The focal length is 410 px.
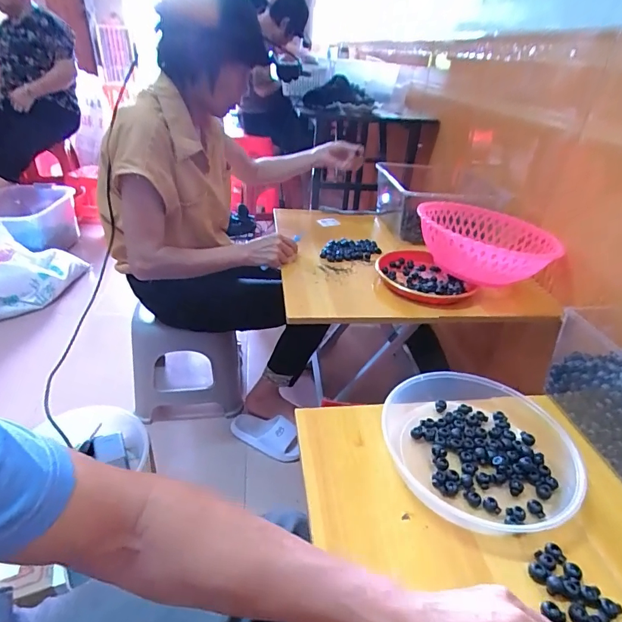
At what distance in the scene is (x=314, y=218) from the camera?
1280 mm

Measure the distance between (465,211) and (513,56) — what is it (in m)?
0.449

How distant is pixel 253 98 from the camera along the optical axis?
8.352 ft

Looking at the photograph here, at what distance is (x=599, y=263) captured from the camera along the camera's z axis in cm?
120.9

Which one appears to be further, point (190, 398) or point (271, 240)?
point (190, 398)

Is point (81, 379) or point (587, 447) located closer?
point (587, 447)

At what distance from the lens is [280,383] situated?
122.8cm

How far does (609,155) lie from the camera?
3.315 feet

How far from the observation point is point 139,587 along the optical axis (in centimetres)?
32.2

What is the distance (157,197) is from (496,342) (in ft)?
3.320

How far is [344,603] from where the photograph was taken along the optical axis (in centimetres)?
31.2

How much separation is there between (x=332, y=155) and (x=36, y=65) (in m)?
1.861

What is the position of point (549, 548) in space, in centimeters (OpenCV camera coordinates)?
(24.5, 24.4, 42.5)

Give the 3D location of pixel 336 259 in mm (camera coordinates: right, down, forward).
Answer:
(64, -127, 1017)

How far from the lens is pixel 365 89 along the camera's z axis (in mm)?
1918

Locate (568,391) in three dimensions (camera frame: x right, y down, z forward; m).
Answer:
(0.373, 0.116, 0.599)

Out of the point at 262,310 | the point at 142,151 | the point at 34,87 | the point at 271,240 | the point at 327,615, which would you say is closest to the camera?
the point at 327,615

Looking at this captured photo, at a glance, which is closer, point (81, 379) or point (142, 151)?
point (142, 151)

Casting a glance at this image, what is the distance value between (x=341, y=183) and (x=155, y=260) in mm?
969

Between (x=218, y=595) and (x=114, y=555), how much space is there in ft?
0.279

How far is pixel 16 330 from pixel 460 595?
1.810 metres

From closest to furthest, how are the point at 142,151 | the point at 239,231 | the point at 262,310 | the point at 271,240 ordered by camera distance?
the point at 142,151, the point at 271,240, the point at 262,310, the point at 239,231

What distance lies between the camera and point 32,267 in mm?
1641
